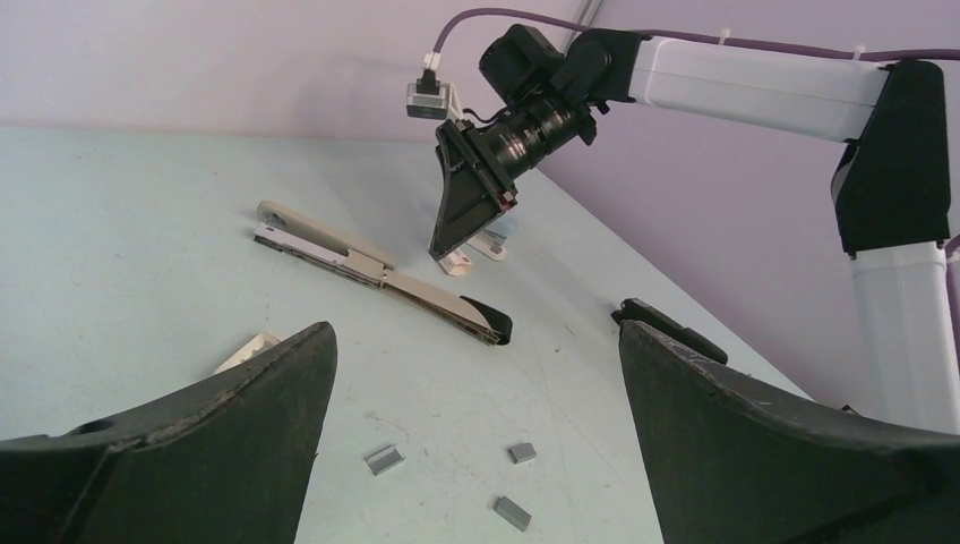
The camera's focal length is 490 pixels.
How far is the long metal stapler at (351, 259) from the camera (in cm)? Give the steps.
Real size ~ 29.0 cm
Edges: (260, 219), (510, 329)
Size in pixels = sqrt((510 - 260)**2 + (329 - 219)**2) = 273 px
Distance from the camera = focal length * real size / size in pixels = 490 * 29.0 / 273 = 52.1 cm
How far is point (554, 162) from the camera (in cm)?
100.0
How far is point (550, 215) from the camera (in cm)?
82.7
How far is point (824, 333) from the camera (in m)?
0.73
